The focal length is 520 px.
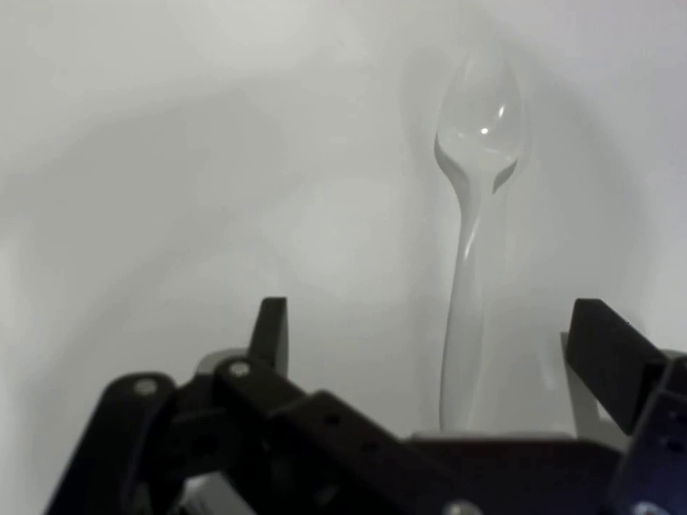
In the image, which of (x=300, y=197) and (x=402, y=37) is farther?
(x=402, y=37)

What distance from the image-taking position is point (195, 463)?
0.105 metres

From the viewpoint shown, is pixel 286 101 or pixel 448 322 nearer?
pixel 448 322

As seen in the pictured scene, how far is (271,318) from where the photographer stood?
138 mm

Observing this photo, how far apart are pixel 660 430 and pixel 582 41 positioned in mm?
187

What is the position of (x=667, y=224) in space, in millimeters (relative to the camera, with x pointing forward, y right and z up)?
(189, 114, 12)

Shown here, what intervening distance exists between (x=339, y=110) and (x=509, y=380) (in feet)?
0.376

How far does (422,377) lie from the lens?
0.162 meters

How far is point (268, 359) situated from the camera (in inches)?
4.59

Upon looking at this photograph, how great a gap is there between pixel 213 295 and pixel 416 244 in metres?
0.070

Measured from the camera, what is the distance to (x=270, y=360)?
0.116 metres

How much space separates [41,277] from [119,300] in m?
0.027

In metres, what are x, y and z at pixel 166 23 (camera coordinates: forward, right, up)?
(0.213, -0.072, 0.096)

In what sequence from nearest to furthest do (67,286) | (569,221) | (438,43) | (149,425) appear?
1. (149,425)
2. (67,286)
3. (569,221)
4. (438,43)

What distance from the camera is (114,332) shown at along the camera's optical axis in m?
0.162

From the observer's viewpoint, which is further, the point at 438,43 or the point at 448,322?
the point at 438,43

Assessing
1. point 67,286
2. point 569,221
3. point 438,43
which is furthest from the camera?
point 438,43

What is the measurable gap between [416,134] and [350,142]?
2.5 centimetres

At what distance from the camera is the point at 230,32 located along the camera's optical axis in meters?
0.214

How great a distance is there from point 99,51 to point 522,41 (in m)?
0.172

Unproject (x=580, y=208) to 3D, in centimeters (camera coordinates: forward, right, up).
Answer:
(19.0, 8.5, 1.8)

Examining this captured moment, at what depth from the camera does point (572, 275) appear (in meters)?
0.179

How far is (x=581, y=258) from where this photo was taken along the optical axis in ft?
0.597
